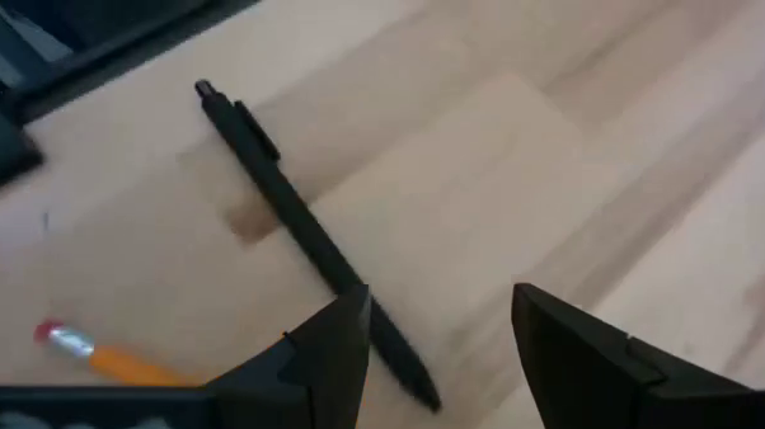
how far from the black pen are the gripper tips right now
(A) 5.0 inches
(B) 3.5 inches
(C) 2.4 inches
=> B
How far back from the lens is the orange pencil?
(A) 3.2 inches
(B) 4.9 inches
=> B
What's the tool-frame vertical offset between the gripper's line and the orange pencil?
(A) down by 1.0 inches
(B) up by 1.0 inches
=> A
Find the left/right offset of the orange pencil relative to the tips of the gripper.
(A) left by 3.9 inches
(B) right by 3.9 inches
=> A
